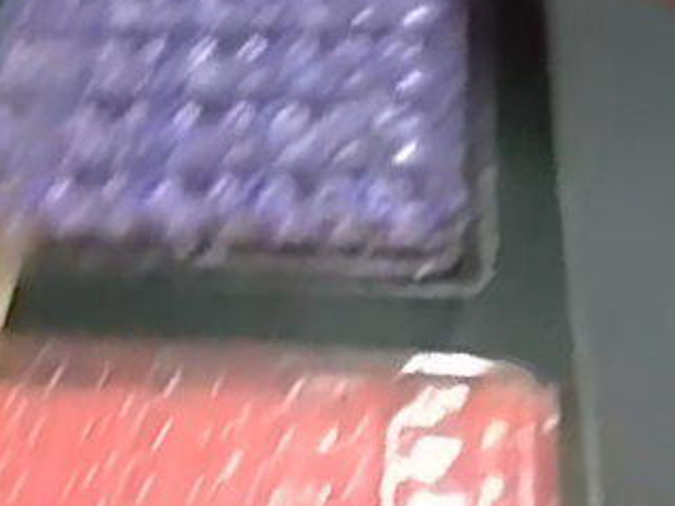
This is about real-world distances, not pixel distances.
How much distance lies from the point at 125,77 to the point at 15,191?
8.5 centimetres

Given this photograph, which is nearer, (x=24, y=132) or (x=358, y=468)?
(x=358, y=468)

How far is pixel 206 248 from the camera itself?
56.8 centimetres

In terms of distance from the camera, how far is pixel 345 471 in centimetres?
51.2

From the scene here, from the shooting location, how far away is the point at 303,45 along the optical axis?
2.087ft

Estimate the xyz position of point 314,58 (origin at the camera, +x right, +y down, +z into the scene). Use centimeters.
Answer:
(-1.1, -8.9, 62.7)

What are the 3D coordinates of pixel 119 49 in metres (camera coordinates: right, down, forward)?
(-0.106, -0.099, 0.658)

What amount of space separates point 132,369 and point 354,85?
0.168 m

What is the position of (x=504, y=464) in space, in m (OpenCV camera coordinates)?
(0.063, 0.080, 0.522)

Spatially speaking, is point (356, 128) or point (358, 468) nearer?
point (358, 468)

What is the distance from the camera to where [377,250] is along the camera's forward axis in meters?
0.575

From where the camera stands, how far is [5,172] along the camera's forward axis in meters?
0.614

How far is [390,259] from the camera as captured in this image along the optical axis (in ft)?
1.881

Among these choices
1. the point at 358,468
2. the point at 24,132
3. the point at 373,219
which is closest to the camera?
the point at 358,468

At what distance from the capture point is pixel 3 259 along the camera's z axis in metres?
0.601

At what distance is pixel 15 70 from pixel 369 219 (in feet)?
0.663

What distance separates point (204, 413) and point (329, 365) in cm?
5.3

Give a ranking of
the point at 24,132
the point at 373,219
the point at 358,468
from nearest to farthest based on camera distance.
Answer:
the point at 358,468, the point at 373,219, the point at 24,132

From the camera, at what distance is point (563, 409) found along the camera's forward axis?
52.9 cm

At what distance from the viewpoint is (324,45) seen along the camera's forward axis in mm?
638

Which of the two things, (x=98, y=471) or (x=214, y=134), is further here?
(x=214, y=134)

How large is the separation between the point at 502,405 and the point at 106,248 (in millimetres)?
179

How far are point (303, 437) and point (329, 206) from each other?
0.348ft
